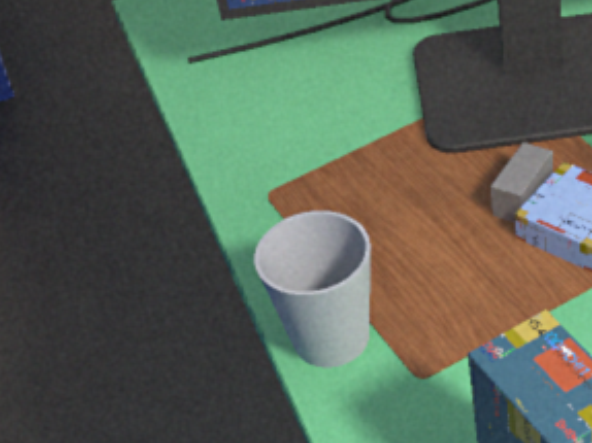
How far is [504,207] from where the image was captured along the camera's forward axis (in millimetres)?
1158

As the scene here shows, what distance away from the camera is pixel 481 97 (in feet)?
4.175

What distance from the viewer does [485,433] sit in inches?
35.60

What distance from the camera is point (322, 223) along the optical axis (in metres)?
1.073

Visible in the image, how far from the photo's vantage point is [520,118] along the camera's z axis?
124.4 centimetres
